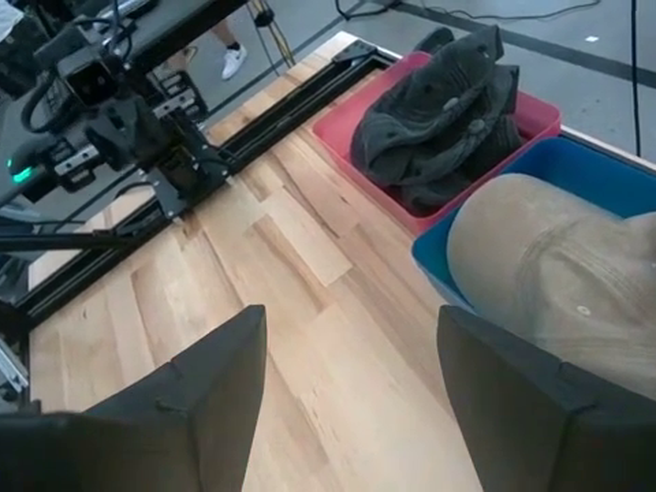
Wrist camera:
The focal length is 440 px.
Point (x=49, y=401) appears at a camera distance of fifty-nine centimetres.
The estimated depth of point (x=94, y=226) from the camera is eighty-one centimetres.
The camera sees point (x=284, y=462) at a depth of forty-one centimetres.
The distance from the camera to point (x=544, y=171) comes out to forty-four centimetres.
Comparing point (x=433, y=435) and point (x=340, y=22), the more distant object is point (x=340, y=22).
A straight line from point (x=433, y=435) to point (x=340, y=22) would be two hundred ninety-two centimetres long.
The distance from the camera to point (x=181, y=346) comes out to fifty-five centimetres.
The real-world distance between point (x=284, y=462) and point (x=94, y=226) is approximately sixty centimetres.
